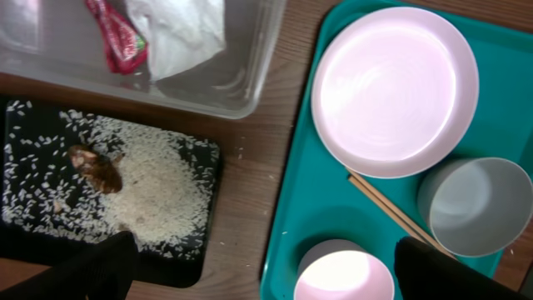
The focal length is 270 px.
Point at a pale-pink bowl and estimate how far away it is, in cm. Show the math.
Pixel: (395, 94)
Opposite edges: (311, 92), (478, 92)
Size in pixels = 478 − 311 = 167 px
True size ≈ 19.4 cm
Distance from the camera = focal length × true size ÷ size in pixels = 270 × 19.4 ÷ 167 = 31.4 cm
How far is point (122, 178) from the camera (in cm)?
32.5
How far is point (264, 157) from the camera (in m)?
0.333
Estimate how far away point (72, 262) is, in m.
0.069
